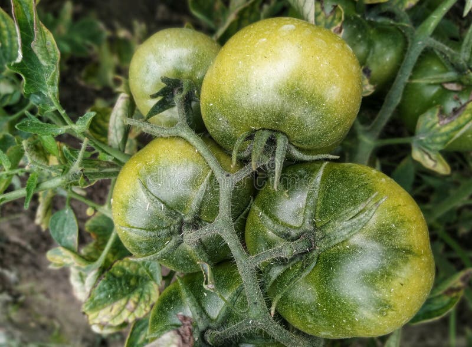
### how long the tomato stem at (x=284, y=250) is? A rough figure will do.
3 cm

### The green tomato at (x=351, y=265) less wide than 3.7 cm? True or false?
False

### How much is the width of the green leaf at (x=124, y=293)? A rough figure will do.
3 cm

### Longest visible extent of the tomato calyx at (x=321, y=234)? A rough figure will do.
5 cm

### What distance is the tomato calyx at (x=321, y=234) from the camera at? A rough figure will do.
25 cm

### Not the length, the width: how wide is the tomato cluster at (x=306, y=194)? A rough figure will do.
13 cm

